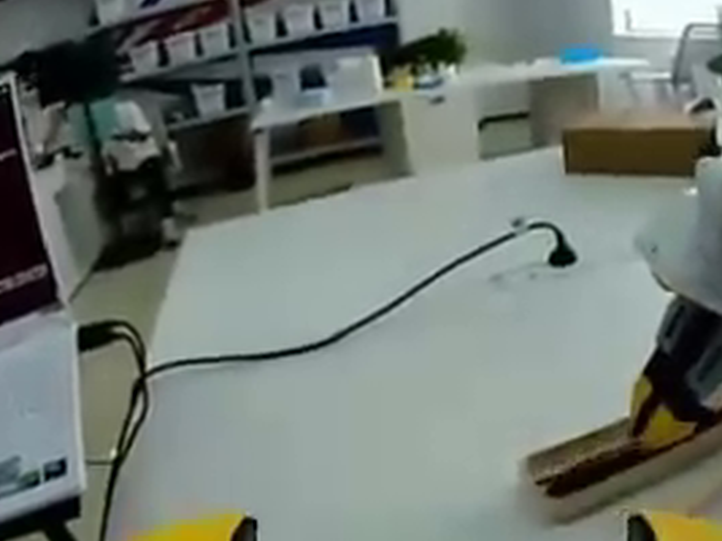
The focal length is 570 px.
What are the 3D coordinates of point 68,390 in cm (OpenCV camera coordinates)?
(-23.4, 9.3, 40.4)

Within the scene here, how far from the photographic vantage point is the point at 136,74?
17.685 feet

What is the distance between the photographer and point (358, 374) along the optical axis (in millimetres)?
568

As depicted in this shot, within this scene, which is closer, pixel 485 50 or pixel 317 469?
pixel 317 469

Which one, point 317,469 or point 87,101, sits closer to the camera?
point 317,469

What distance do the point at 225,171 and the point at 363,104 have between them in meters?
2.853

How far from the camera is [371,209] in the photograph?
3.558ft

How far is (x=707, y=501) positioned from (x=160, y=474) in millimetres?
445

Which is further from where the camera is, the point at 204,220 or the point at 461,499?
the point at 204,220

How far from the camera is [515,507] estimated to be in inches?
14.36

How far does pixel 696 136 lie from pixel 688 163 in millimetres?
54

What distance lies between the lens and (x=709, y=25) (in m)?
2.653

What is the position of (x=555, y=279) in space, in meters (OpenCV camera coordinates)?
(0.234, 0.012, 0.664)

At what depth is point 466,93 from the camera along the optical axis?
306.4cm

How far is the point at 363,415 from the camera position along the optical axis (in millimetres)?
504

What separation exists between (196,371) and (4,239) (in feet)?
0.874

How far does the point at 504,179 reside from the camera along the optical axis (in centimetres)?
110.0

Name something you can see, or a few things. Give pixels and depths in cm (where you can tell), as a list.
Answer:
- large white round table [423, 412]: 48.9 cm
- wooden cutlery case [653, 444]: 34.8 cm
- black cable [344, 331]
